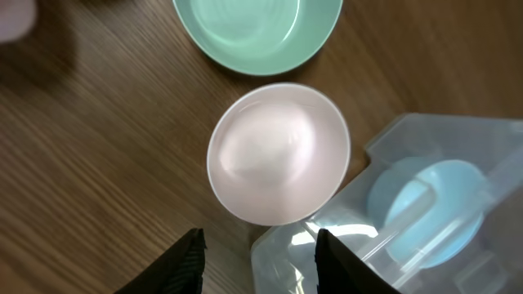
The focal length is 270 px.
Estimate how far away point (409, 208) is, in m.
0.190
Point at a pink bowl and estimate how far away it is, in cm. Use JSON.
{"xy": [279, 154], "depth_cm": 25.9}
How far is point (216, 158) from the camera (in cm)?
23.9
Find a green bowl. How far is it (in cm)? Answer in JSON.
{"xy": [260, 36], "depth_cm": 22.5}
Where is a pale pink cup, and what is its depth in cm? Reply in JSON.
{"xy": [17, 25], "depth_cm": 18.6}
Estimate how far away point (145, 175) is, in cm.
23.6
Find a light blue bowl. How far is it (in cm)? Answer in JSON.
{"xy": [454, 178], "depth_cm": 23.5}
